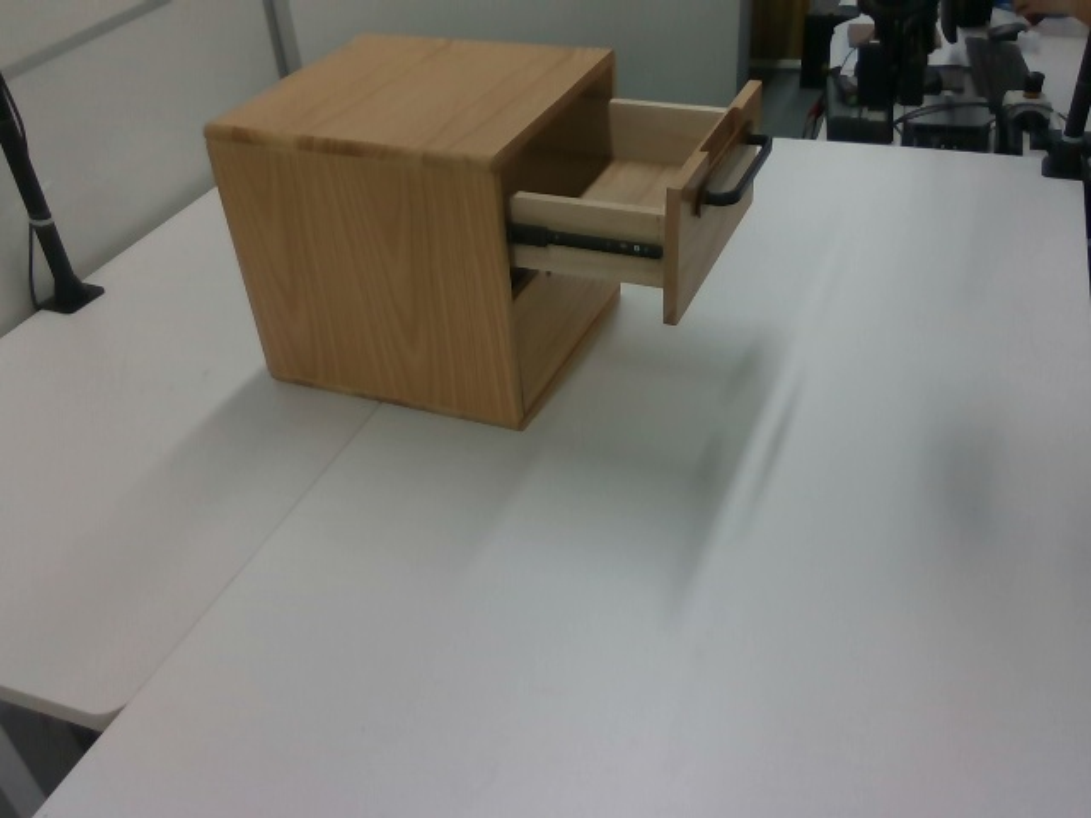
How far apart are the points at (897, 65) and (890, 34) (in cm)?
3.6
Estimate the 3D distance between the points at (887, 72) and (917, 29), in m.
0.07
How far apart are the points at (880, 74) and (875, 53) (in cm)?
1.9
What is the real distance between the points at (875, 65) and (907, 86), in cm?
12.8
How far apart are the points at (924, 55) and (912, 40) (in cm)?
6.0
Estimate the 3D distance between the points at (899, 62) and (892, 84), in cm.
2.4
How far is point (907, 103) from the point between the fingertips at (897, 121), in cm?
4.3
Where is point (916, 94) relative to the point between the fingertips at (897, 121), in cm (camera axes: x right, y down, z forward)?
2.5, -3.2, 1.8
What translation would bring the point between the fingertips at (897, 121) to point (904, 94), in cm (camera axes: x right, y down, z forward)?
1.5, -3.4, 2.5
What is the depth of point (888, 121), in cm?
98.3
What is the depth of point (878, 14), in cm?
94.3
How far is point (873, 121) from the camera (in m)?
0.98
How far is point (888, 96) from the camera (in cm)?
96.5
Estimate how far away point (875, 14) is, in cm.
94.5
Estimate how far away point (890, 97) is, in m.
0.96
